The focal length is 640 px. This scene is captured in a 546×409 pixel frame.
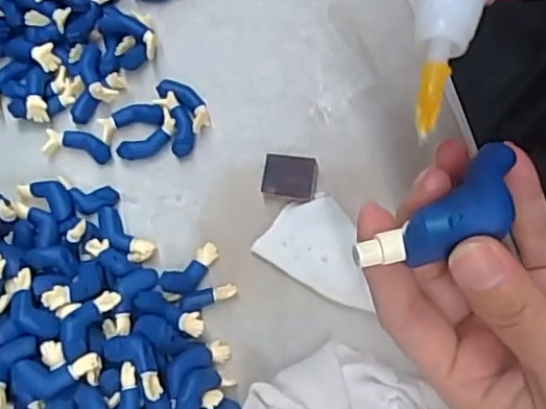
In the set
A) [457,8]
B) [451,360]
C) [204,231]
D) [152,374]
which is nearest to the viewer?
[457,8]

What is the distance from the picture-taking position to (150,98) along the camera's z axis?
29.0cm

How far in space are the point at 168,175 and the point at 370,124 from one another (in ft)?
0.30

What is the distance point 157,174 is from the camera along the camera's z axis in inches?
11.11

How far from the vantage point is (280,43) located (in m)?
0.29

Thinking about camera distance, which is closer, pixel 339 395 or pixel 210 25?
pixel 339 395

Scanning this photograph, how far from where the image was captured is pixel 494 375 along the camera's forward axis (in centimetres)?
20.1

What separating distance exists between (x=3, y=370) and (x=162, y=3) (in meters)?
0.18

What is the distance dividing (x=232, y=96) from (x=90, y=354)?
125mm

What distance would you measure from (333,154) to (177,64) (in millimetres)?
83

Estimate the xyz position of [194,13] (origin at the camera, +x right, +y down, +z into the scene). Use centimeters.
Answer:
(-3.7, -9.1, 30.1)

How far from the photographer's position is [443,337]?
0.20m

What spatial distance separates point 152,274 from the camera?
0.26 meters

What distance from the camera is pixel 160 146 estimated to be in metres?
0.28

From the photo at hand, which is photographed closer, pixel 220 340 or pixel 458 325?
pixel 458 325

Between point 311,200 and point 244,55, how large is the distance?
0.08 m

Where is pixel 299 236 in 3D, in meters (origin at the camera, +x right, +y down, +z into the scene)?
(0.011, 0.013, 0.267)

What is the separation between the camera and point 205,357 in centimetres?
24.9

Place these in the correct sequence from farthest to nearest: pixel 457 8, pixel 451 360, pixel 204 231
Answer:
pixel 204 231 → pixel 451 360 → pixel 457 8

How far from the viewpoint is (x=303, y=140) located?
11.10 inches

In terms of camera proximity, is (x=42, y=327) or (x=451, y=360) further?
(x=42, y=327)

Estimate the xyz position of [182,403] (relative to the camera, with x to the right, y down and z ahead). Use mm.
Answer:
(-33, 72, 237)

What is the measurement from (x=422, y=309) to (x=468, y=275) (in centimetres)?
2.8
